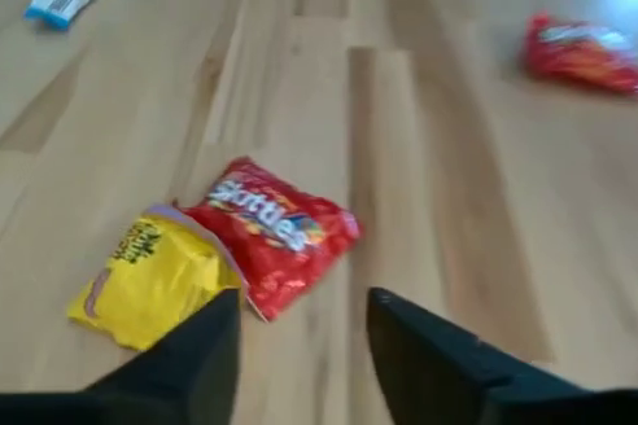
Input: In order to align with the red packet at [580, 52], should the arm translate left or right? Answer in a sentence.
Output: To bring the tool in line with the red packet at [580, 52], nudge it right.
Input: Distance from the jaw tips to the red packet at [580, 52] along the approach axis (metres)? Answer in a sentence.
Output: Moving straight along its axis, the tool tip reaches the level of the red packet at [580, 52] after 0.209 metres.
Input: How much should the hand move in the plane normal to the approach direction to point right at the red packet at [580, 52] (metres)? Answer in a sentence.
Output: The gripper should go 0.196 metres to the right and 0.071 metres up.
